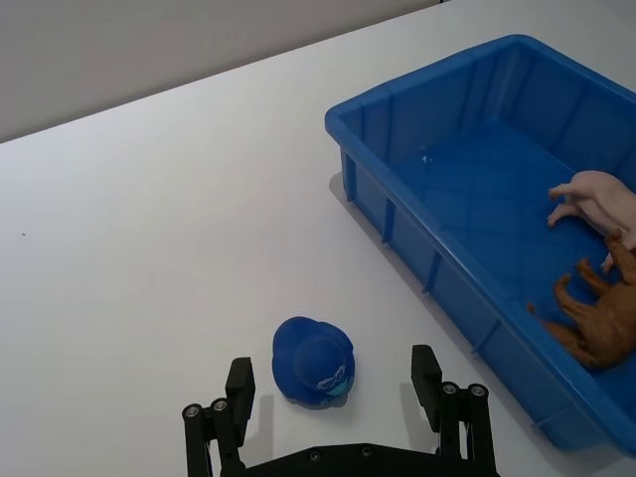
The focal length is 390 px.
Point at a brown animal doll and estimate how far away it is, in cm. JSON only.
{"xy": [601, 322], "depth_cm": 20.1}
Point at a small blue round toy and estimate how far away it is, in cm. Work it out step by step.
Position in the image: (313, 361)
Endpoints: (305, 407), (320, 321)
Span in the image = √((320 − 305)² + (407 − 321)²) = 87 px
Physical span ≈ 4.5 cm
Distance = focal length × physical span / span in the image = 390 × 4.5 / 87 = 20.2 cm
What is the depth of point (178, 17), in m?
0.393
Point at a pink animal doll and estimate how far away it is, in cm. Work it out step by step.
Position in the image: (596, 199)
Endpoints: (590, 225), (605, 173)
Span in the image = √((605 − 590)² + (225 − 173)²) = 54 px
Physical span ≈ 3.5 cm
Distance = focal length × physical span / span in the image = 390 × 3.5 / 54 = 25.3 cm
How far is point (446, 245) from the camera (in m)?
0.188
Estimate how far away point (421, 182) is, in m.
0.301
